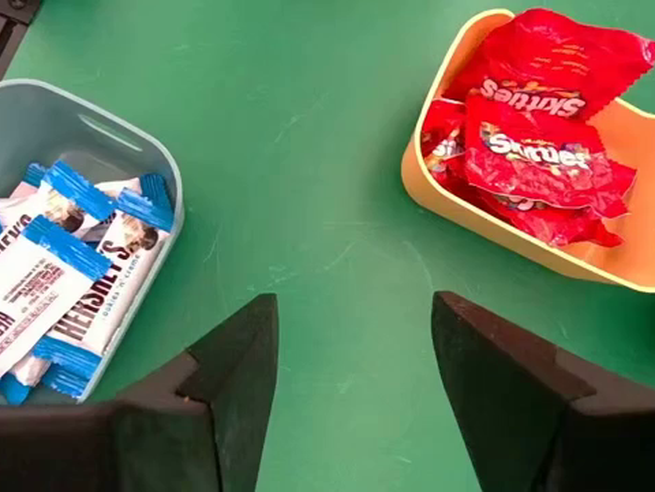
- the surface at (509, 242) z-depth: 0.241 meters
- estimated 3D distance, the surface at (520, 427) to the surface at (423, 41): 0.268 meters
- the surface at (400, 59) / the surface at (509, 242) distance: 0.133 meters
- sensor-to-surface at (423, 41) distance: 0.284 meters
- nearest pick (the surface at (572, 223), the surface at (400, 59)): The surface at (572, 223)
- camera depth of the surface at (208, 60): 0.265 meters
